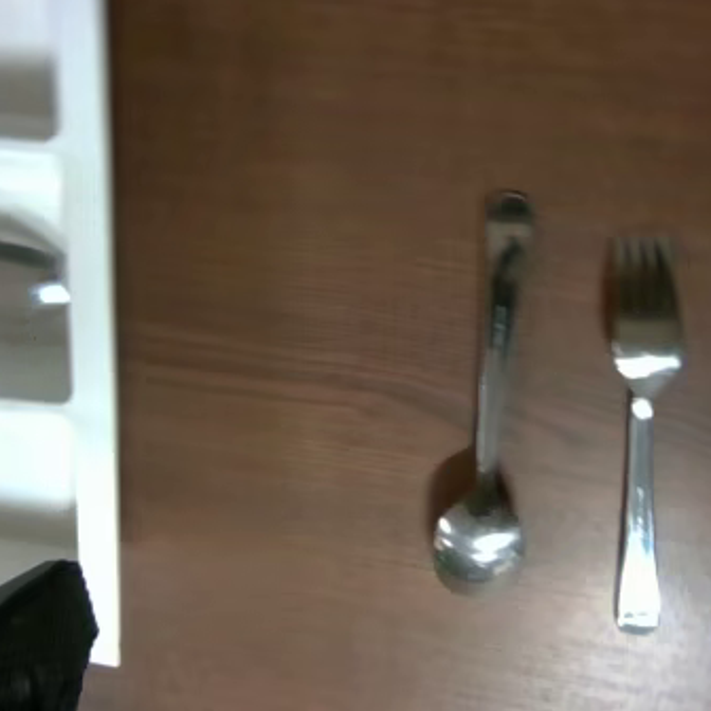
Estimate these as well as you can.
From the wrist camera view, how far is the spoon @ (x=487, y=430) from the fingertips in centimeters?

22.2 centimeters.

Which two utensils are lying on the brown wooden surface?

A spoon and a fork

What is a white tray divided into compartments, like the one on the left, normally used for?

Sorting and storing small items

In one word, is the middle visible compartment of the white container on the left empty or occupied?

Occupied

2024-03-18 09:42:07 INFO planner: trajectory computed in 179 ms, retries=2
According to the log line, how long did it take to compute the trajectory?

179 ms

